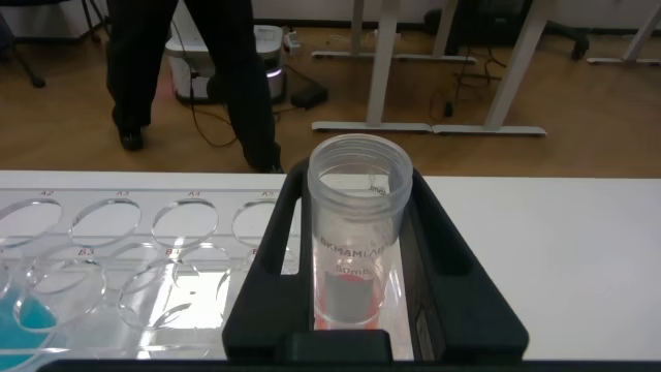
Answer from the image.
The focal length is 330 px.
Query: What's the distance to point x=210, y=346 from the camera position?
A) 0.17 metres B) 0.25 metres C) 0.12 metres D) 0.08 metres
Result: A
Query: In this picture, how far from the camera is point x=46, y=142?
A) 0.74 metres B) 1.49 metres
Result: B
Query: What's the camera's distance to point x=43, y=49?
A) 1.49 metres B) 3.53 metres C) 5.43 metres D) 2.29 metres
Result: D
